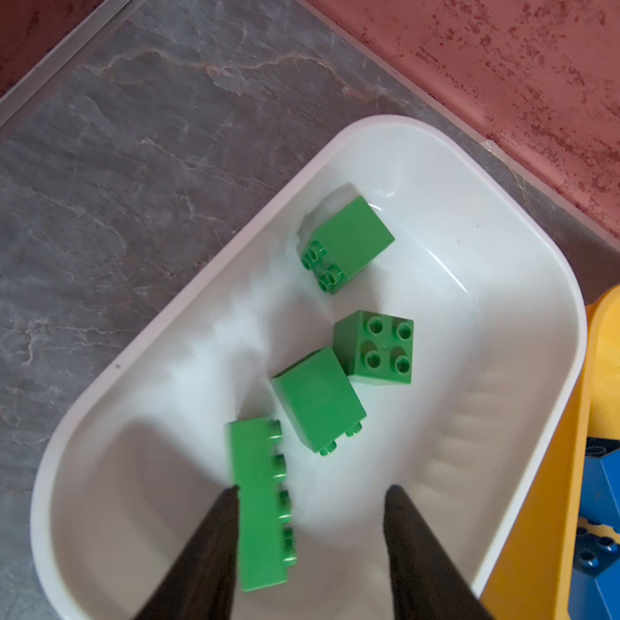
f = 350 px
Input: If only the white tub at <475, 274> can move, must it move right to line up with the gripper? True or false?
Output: False.
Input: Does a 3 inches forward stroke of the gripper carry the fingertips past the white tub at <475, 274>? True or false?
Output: False.
